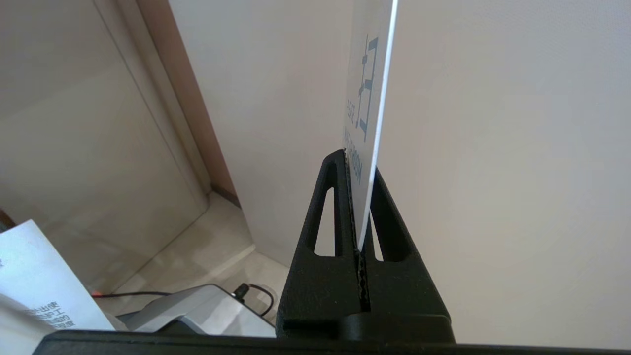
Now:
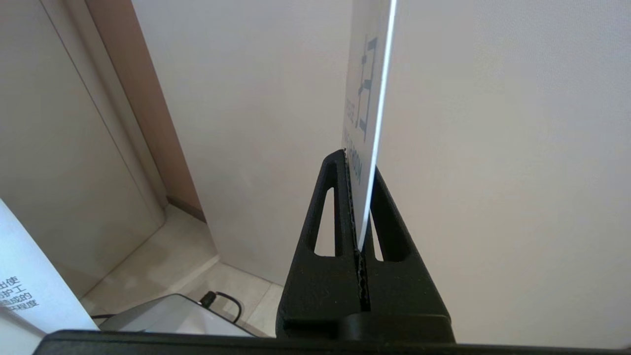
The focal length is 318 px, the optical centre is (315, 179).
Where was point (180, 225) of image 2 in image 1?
[222, 212]
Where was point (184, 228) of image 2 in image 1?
[225, 215]
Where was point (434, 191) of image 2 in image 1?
[470, 212]
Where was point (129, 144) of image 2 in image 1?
[175, 135]
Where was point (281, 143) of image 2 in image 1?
[312, 150]
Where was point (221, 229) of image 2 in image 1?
[257, 222]
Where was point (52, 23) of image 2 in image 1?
[106, 25]
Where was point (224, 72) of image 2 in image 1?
[256, 80]
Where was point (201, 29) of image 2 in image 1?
[234, 39]
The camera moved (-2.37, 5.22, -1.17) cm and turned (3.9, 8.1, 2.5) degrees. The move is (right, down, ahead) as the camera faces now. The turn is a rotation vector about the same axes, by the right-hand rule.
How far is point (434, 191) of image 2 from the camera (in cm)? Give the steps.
Match in image 1: (470, 212)
Lens distortion: small
With the camera's turn undone = (470, 212) rotated by (-3.9, -8.1, -2.5) degrees = (420, 226)
Shift in y = 226 - 191 = 35 px
Pixels from centre = 226 - 179 = 47 px
Depth = (focal length * move down - pixels from centre * move ahead) / shift = (318 * 5.22 - 47 * (-1.17)) / 35 = (1659.96 - (-54.99)) / 35 = 1714.95 / 35 = 49.0 cm
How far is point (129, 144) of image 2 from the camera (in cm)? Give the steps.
Match in image 1: (175, 135)
Lens distortion: small
With the camera's turn undone = (175, 135) rotated by (-3.9, -8.1, -2.5) degrees = (117, 162)
Shift in y = 162 - 144 = 18 px
Pixels from centre = 162 - 179 = -17 px
Depth = (focal length * move down - pixels from centre * move ahead) / shift = (318 * 5.22 - (-17) * (-1.17)) / 18 = (1659.96 - 19.89) / 18 = 1640.07 / 18 = 91.1 cm
